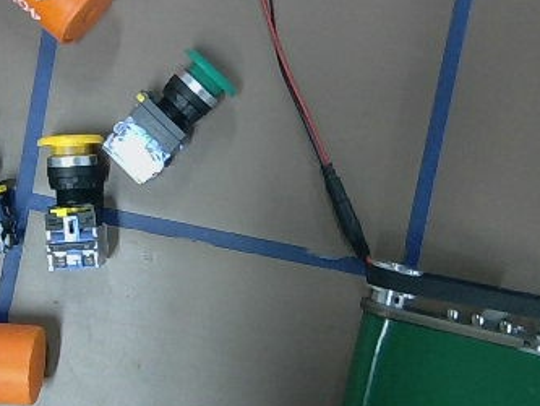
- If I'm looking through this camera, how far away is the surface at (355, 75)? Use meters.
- 0.460 m
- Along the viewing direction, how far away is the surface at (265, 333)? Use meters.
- 0.463 m
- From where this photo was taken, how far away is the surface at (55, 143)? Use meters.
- 0.413 m
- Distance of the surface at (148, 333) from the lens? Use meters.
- 0.457 m
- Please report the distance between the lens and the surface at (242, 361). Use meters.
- 0.463 m
